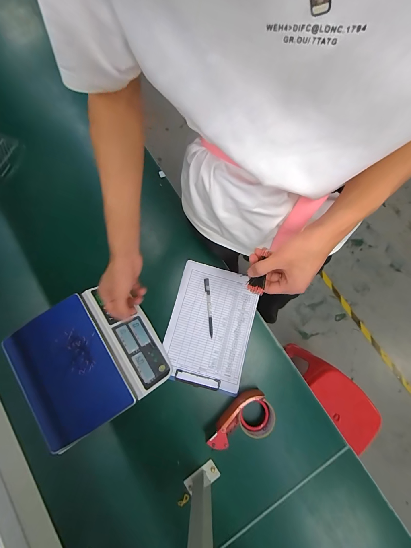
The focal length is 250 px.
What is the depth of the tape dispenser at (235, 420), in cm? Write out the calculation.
Edges: (263, 392), (213, 449)
True span ~ 17.8 cm
Span in the image = sqrt((263 - 213)**2 + (449 - 392)**2) = 76 px
Distance = focal length * true span / span in the image = 250 * 17.8 / 76 = 58.6 cm
